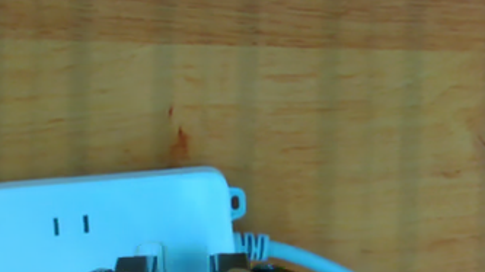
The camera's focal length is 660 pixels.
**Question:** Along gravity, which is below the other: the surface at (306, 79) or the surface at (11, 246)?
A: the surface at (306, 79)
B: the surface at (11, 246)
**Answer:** A

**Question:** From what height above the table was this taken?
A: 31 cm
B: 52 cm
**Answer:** A

